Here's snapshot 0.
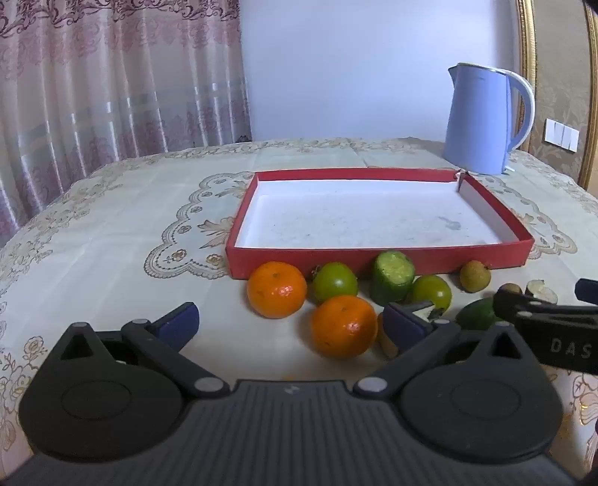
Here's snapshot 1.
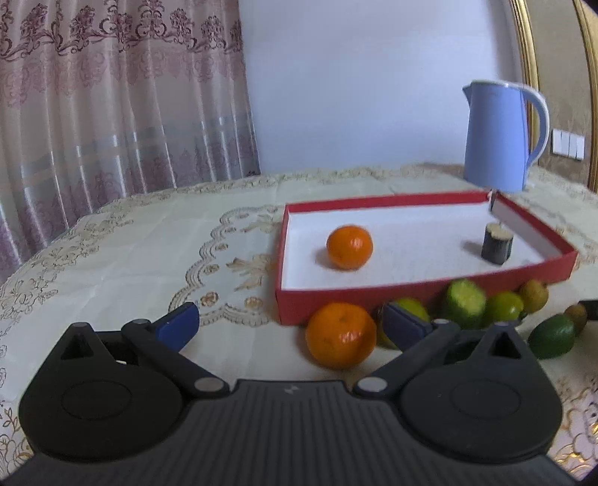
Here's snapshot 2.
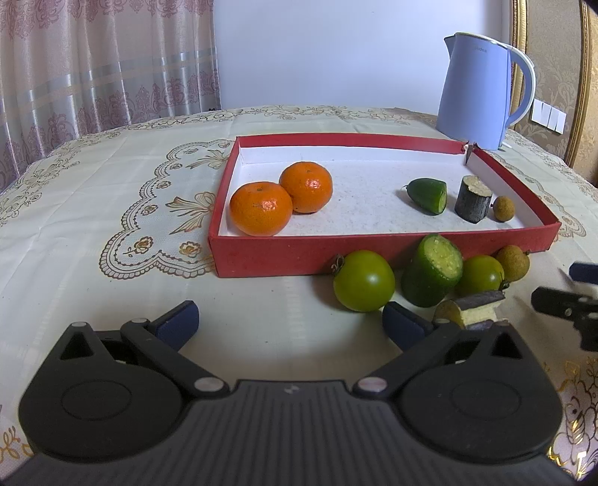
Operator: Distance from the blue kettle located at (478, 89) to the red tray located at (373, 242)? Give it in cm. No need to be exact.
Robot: ~47 centimeters
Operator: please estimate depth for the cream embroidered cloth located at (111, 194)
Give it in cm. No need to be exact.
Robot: ~27 centimeters
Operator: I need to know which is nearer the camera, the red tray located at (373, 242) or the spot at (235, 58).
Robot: the red tray located at (373, 242)
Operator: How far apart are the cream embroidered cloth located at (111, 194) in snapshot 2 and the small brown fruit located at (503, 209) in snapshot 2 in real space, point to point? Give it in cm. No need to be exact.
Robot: ~42 centimeters
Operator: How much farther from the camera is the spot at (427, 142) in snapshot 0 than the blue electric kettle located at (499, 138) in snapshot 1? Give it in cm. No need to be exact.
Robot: 22 centimeters
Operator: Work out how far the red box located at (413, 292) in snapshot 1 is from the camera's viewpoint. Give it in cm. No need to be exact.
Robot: ~18 centimeters
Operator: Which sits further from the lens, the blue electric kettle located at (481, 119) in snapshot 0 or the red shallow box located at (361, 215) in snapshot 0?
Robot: the blue electric kettle
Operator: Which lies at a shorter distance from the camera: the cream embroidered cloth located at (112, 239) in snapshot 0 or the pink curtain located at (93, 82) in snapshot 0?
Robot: the cream embroidered cloth
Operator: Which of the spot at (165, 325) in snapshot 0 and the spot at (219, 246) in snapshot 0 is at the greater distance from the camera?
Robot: the spot at (219, 246) in snapshot 0
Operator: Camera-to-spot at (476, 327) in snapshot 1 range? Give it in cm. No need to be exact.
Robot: ~16 centimeters
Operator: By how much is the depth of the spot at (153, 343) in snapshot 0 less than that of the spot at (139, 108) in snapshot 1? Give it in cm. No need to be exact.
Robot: 72 centimeters
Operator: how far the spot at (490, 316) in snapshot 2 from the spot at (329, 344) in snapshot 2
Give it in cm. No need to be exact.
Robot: ~9 centimeters
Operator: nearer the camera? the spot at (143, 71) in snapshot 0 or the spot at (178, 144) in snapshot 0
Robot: the spot at (143, 71) in snapshot 0
